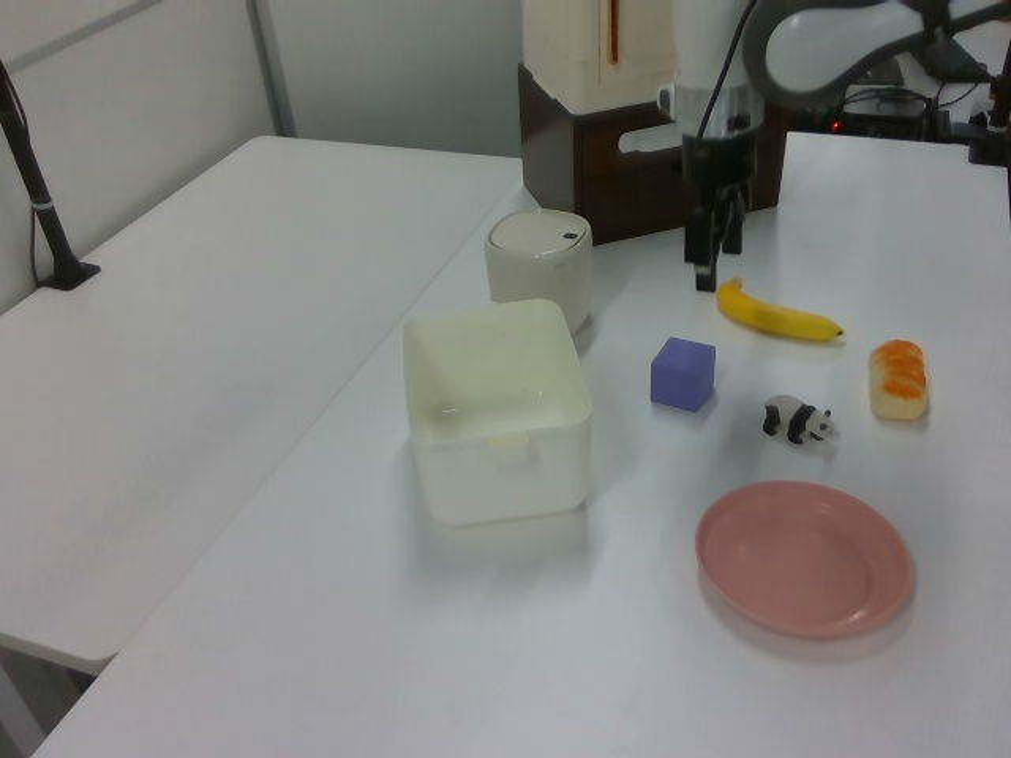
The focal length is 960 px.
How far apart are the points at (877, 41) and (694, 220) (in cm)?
24.9
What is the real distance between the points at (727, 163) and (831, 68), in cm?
17.8
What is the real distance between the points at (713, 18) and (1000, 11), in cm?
23.9
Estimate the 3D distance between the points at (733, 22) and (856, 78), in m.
0.136
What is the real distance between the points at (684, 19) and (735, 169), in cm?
15.7
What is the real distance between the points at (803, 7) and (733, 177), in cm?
21.2
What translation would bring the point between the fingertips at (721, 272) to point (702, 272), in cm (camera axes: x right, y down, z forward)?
-3.2, 0.6, -5.2
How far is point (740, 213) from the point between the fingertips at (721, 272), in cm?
6.7
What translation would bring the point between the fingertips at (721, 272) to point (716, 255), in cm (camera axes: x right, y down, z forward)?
-2.0, -1.1, -6.6
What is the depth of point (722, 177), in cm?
97.4
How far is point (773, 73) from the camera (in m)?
0.814
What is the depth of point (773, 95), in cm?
83.9
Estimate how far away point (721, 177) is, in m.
0.974
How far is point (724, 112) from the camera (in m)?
0.931
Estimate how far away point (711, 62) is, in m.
0.910
